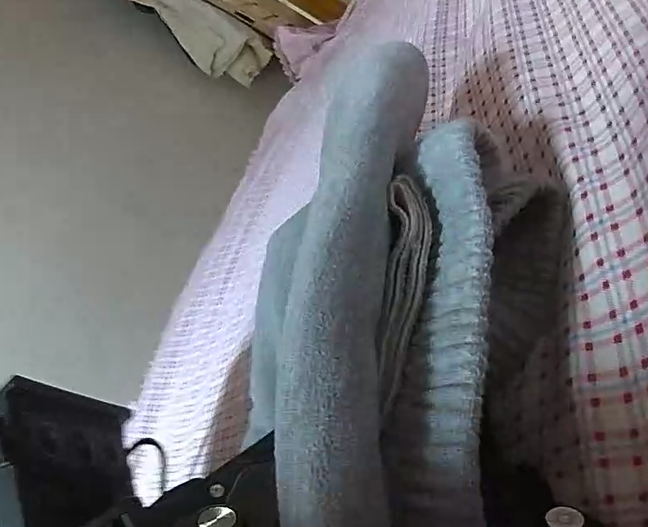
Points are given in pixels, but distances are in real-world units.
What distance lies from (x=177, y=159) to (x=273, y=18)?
904 mm

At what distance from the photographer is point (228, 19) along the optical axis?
233.6 cm

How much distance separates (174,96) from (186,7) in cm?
48.3

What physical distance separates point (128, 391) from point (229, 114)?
1.523 metres

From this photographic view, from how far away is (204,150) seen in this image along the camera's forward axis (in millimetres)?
2427

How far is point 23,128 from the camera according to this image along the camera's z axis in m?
2.015

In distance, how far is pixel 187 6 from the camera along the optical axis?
2.330 metres

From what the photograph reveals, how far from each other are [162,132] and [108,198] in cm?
47.3

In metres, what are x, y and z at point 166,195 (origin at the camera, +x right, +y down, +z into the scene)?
(-0.725, -0.316, 2.226)

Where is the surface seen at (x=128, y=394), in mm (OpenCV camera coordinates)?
(-757, 481, 1775)

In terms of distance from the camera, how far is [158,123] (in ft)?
7.767

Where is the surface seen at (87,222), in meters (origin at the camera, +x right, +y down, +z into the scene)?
(-1.017, -0.184, 1.989)

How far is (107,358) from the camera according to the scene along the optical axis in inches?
70.74

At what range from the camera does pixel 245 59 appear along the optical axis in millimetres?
2513

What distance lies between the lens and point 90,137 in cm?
215.5

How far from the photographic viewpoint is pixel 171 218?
86.29 inches

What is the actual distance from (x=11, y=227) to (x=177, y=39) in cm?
131.8

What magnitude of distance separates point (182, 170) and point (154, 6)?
98.9 cm
